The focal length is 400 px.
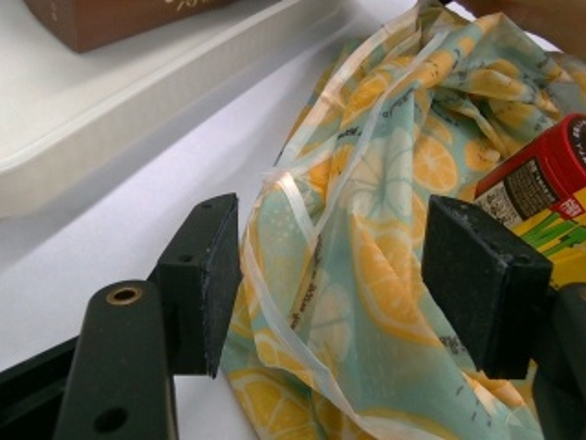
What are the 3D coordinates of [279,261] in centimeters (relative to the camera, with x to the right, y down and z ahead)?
(-0.5, 1.4, 13.1)

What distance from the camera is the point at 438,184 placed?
0.254 meters

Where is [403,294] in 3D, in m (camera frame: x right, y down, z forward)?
(0.032, 0.021, 0.114)

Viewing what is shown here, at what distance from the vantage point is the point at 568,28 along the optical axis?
0.262 meters

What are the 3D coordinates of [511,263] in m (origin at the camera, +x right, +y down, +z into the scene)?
(0.039, 0.008, 0.070)

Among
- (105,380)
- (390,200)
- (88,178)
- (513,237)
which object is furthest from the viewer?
(88,178)

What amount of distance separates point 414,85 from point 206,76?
0.107 meters

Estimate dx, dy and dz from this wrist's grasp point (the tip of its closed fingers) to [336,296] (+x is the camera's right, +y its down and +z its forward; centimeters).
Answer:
(0.4, 2.2, 1.5)

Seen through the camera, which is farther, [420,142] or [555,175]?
[420,142]

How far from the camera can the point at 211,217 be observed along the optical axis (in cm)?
9.1

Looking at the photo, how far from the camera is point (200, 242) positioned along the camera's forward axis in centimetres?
7.9

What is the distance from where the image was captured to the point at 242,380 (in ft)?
0.487

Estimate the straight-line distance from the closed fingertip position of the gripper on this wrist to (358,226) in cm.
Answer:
2.0

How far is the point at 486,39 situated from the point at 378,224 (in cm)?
18.1

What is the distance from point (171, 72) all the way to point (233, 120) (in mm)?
53

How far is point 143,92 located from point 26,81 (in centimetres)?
6.6

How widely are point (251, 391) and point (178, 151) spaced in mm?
116

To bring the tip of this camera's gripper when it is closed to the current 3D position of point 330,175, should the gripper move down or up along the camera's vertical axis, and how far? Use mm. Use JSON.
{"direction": "up", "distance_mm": 21}

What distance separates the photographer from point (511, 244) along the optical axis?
3.02 inches

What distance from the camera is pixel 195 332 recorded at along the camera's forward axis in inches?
2.92

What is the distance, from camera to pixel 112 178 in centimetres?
17.7

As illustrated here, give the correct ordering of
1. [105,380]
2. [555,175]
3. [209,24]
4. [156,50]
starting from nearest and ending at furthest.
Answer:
[105,380] → [555,175] → [156,50] → [209,24]

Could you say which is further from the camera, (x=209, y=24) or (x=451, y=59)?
(x=209, y=24)

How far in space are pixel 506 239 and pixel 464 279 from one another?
1.2 centimetres

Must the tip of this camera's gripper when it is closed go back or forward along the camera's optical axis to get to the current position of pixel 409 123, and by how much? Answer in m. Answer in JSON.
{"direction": "forward", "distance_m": 0.027}

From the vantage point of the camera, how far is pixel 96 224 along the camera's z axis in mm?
165

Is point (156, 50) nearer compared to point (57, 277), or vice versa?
point (57, 277)
